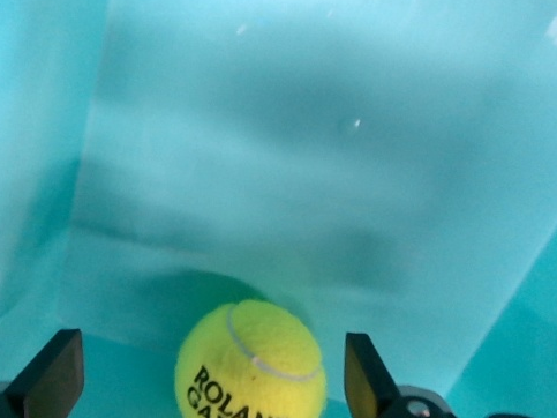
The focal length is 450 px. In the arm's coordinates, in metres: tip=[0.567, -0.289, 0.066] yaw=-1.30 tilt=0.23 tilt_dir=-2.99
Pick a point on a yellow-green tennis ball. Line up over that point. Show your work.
Yellow-green tennis ball: pixel (250, 380)
Spot straight below the gripper: (228, 253)
Error right in the picture: about 0.012 m
Error up in the picture: about -0.025 m
Picture right, in the arm's axes = (cos(yaw), sin(yaw)) = (cos(-1.30), sin(-1.30)) = (0.267, -0.964)
Picture up, in the arm's axes = (-sin(yaw), cos(yaw)) = (0.964, 0.267)
Move = error right * picture right + error up * picture up = 0.012 * (0.267, -0.964) + (-0.025) * (0.964, 0.267) = (-0.021, -0.018) m
Target = tip + move = (0.567, -0.289) + (-0.021, -0.018) = (0.546, -0.307) m
Distance to move = sqrt((-0.021)^2 + (-0.018)^2) = 0.028 m
Lined up already (within 0.02 m)? 0.028 >= 0.02, so no
